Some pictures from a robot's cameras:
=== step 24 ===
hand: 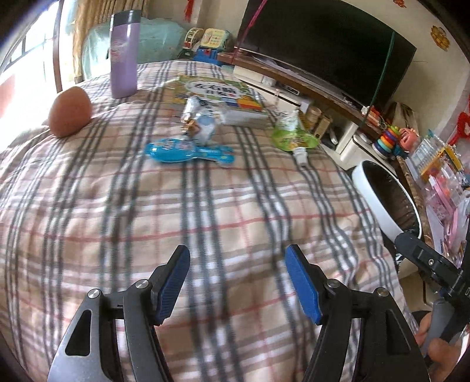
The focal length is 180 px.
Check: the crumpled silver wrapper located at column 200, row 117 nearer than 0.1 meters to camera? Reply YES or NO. NO
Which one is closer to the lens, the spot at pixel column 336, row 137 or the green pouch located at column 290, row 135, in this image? the green pouch located at column 290, row 135
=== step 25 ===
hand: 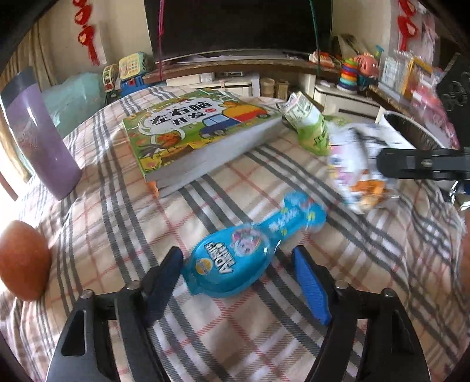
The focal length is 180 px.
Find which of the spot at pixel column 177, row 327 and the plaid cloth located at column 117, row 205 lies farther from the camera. the plaid cloth located at column 117, row 205
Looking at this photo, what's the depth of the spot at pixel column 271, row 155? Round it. Roughly 0.14 meters.
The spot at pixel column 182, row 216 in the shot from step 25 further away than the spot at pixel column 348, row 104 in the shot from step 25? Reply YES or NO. NO
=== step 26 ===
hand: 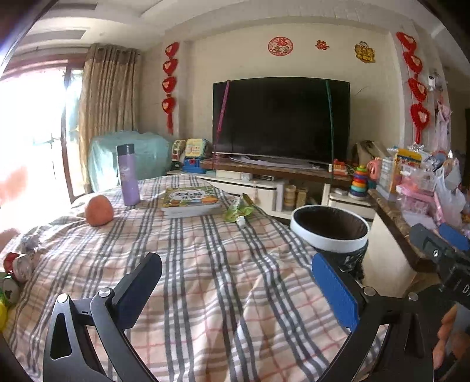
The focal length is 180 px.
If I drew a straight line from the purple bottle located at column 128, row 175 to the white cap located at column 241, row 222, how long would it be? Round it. About 0.38 meters apart.
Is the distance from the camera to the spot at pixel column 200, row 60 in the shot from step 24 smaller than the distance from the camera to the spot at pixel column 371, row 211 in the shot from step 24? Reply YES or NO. NO
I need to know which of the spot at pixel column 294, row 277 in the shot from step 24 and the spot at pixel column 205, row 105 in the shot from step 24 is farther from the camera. The spot at pixel column 205, row 105 in the shot from step 24 is deeper.
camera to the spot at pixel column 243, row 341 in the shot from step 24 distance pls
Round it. The depth is 0.11 meters.
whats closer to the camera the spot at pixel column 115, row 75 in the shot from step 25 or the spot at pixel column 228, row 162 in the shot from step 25 Closer: the spot at pixel column 228, row 162 in the shot from step 25
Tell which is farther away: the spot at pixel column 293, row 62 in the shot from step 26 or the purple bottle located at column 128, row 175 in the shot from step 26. The spot at pixel column 293, row 62 in the shot from step 26, by depth.
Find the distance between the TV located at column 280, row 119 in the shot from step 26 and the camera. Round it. About 1.32 meters.
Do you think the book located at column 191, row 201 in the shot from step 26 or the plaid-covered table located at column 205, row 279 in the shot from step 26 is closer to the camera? Looks like the plaid-covered table.
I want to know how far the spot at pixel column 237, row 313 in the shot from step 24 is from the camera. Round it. 0.12 meters.
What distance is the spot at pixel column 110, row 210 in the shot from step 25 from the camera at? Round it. Depth: 0.11 meters.
